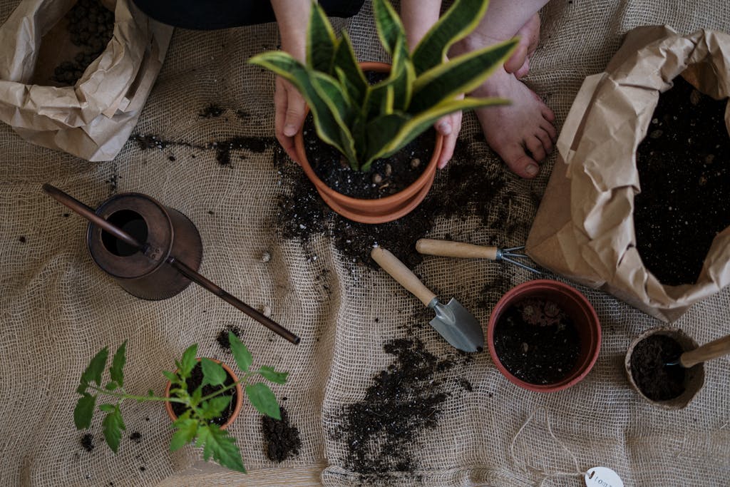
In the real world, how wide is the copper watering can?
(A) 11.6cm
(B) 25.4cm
(A) 11.6cm
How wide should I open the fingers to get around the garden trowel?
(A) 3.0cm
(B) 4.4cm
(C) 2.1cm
(B) 4.4cm
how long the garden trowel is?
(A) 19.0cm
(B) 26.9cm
(A) 19.0cm
